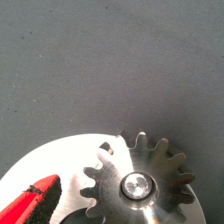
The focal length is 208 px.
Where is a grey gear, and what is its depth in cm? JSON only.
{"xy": [138, 188], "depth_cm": 9.2}
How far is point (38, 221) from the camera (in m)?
0.07
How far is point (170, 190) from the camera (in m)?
0.09
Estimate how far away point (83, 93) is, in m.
0.12
